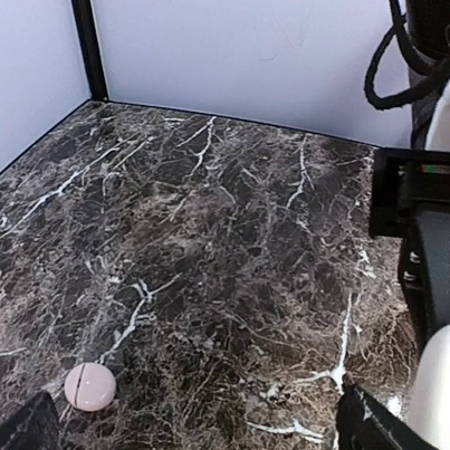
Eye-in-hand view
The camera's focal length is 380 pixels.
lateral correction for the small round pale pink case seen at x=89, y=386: left
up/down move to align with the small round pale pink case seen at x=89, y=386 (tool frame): down by 19.3 cm
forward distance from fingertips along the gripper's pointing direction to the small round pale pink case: 16.5 cm
